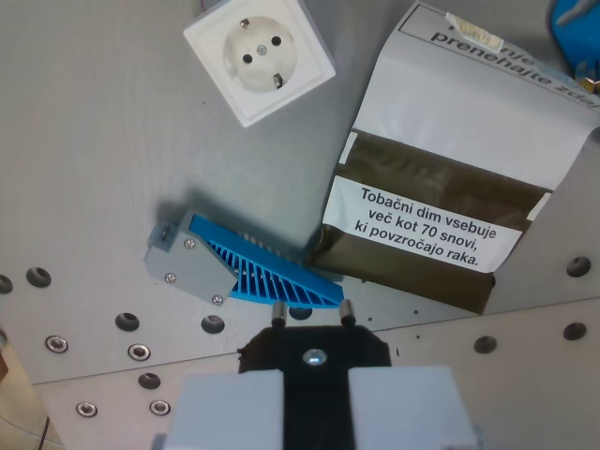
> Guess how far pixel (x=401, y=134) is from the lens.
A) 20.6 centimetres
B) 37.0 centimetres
B
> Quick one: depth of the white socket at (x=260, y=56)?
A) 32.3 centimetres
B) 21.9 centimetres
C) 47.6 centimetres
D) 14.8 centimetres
A
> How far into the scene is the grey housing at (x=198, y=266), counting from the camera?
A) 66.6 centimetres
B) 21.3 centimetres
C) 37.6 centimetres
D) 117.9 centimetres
C
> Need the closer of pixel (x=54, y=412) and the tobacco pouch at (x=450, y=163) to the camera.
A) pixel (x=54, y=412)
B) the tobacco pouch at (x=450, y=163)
B
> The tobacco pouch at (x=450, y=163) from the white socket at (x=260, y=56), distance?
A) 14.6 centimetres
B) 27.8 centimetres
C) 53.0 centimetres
A
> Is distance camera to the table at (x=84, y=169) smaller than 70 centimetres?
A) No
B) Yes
B
